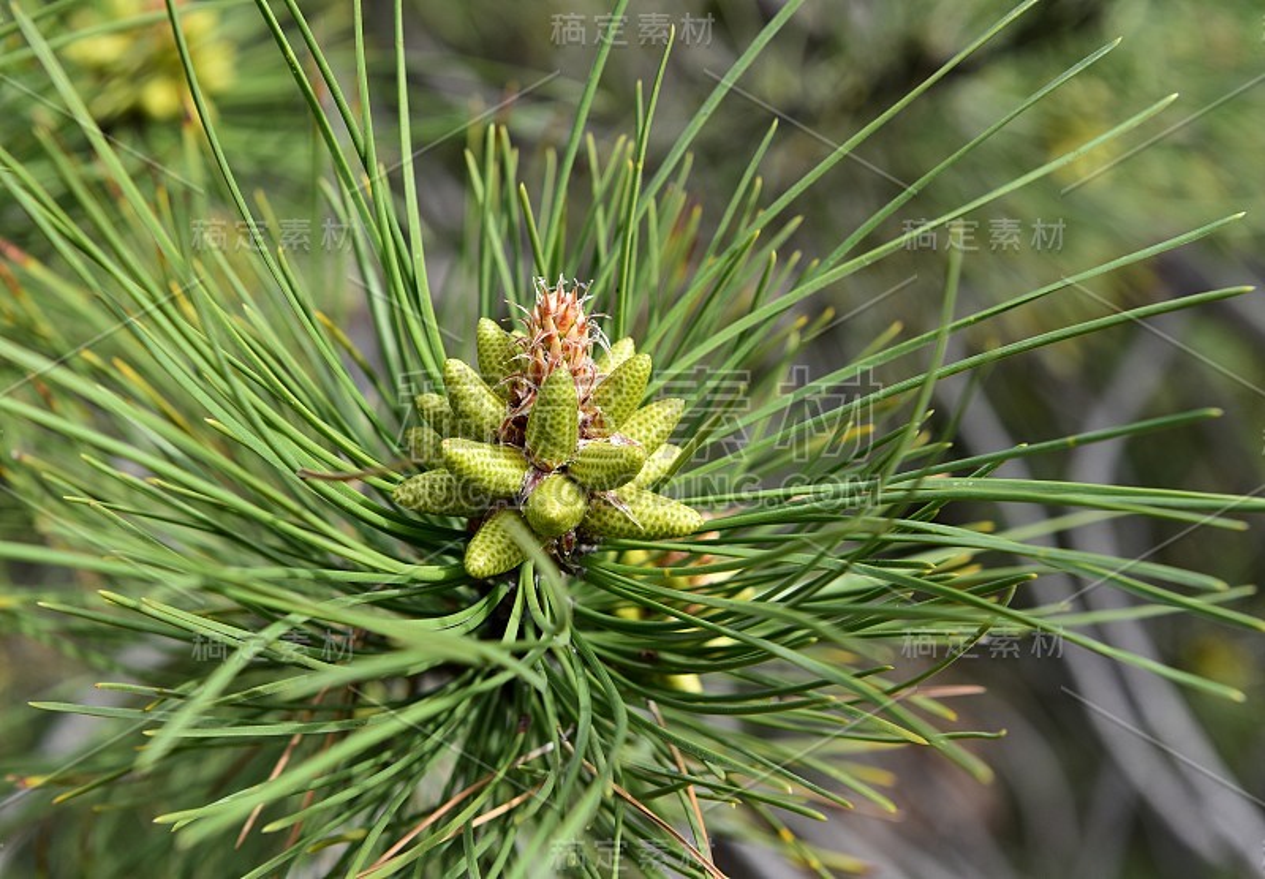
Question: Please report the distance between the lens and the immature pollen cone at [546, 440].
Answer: Roughly 21 cm.

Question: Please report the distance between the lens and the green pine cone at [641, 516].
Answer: Roughly 21 cm.

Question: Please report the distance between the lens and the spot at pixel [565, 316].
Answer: Roughly 22 cm.

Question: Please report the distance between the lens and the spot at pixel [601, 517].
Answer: Roughly 22 cm.

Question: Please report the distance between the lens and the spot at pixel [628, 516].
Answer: Roughly 21 cm.

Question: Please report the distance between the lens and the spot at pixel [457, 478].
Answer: Roughly 21 cm.

